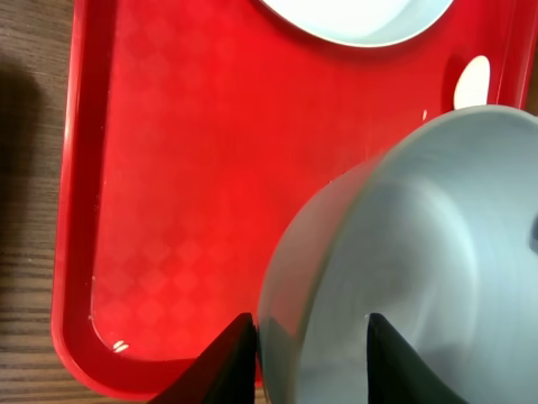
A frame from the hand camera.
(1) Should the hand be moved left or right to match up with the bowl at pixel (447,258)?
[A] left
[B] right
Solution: [B] right
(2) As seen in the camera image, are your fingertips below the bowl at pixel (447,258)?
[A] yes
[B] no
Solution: [A] yes
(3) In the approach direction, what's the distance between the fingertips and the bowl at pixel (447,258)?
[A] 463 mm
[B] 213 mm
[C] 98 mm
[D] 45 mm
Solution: [D] 45 mm
